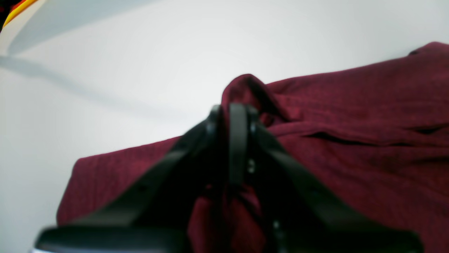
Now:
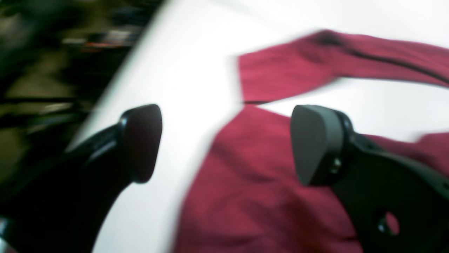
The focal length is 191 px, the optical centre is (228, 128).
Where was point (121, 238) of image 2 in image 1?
out of view
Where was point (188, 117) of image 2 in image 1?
out of view
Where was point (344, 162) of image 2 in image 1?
on the gripper
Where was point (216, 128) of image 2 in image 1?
out of view
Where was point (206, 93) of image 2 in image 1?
[14, 205]
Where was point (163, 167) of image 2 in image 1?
out of view
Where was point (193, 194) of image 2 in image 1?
out of view
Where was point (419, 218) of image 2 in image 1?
on the gripper
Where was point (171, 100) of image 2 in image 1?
out of view
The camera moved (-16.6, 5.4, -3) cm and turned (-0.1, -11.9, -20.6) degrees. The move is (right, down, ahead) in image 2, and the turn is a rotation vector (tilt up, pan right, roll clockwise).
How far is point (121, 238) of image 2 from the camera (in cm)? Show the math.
Same point in image 1: out of view, so can't triangulate
Estimated depth ≈ 20.2 cm
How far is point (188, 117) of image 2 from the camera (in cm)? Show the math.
Same point in image 1: out of view, so can't triangulate
Estimated depth ≈ 26.0 cm
